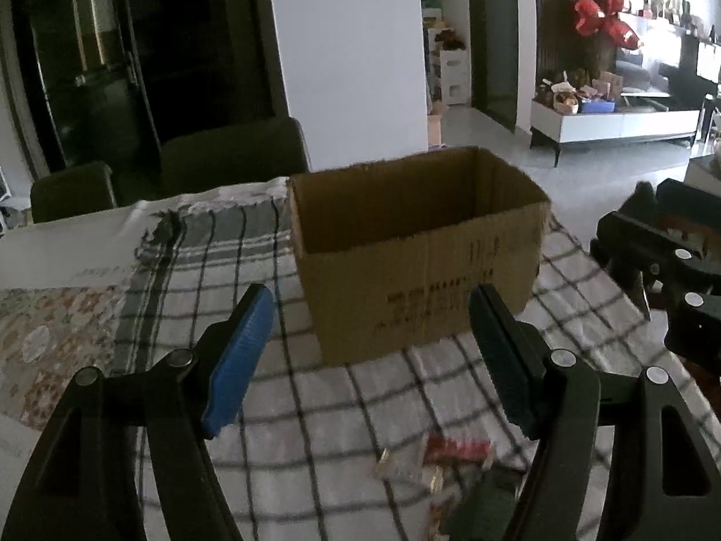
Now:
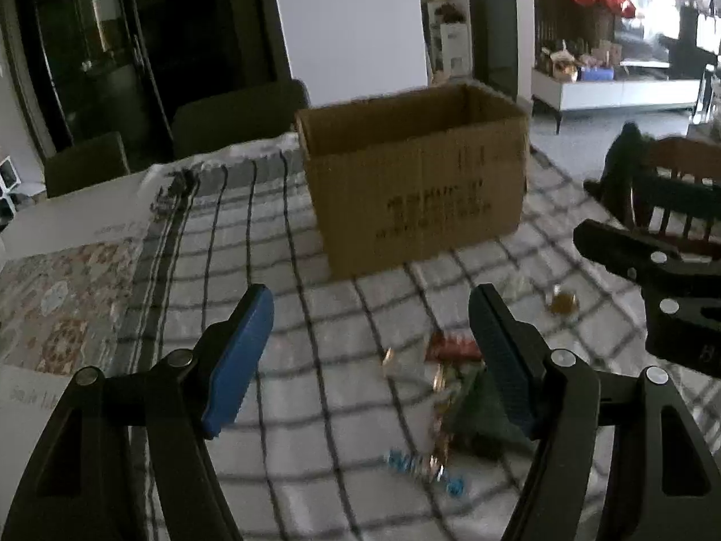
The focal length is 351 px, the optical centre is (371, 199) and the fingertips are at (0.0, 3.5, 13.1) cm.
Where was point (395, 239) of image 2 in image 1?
[394, 330]
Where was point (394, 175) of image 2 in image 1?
[396, 270]
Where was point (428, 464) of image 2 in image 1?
out of view
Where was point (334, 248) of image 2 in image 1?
[328, 339]
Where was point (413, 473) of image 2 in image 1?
out of view
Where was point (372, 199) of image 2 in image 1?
[371, 294]
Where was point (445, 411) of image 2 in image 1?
[442, 516]
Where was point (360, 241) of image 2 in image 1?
[356, 333]
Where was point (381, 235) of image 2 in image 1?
[380, 326]
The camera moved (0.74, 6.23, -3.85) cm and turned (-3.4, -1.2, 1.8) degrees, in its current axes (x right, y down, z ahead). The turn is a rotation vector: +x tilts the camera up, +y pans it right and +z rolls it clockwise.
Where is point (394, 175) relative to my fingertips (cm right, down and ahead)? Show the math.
Same point in image 1: (396, 270)
Lens distortion: small
Without the rotation = (396, 270) rotated by (3.4, 1.2, -1.8) degrees = (405, 248)
Disparity in y = 248 - 175 = 73 px
Pixels from centre = 248 - 199 = 49 px
Depth = (focal length * move down - pixels from centre * move ahead) / disparity = (351 * 6.23 - 49 * (-3.85)) / 73 = (2186.73 - (-188.65)) / 73 = 2375.38 / 73 = 32.5 cm
Right of the camera = (x - centre x) * depth / focal length = (394 - 371) * 32.5 / 351 = 2.1 cm
Down from the camera = (y - centre y) * depth / focal length = (175 - 199) * 32.5 / 351 = -2.2 cm
From the fingertips = (right, down, depth) - fingertips = (2.1, -2.2, 32.5) - (0.0, 3.5, 13.1) = (2.1, -5.7, 19.4) cm
Between the fingers? no
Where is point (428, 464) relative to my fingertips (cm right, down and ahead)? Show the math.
Same point in image 1: out of view, so can't triangulate
Depth ~ 19.4 cm
Right of the camera ~ 4.0 cm
Down from the camera ~ 18.8 cm
From the fingertips = (right, down, depth) - fingertips = (4.0, 18.8, 19.4) - (0.0, 3.5, 13.1) = (4.0, 15.3, 6.3) cm
Between the fingers? no
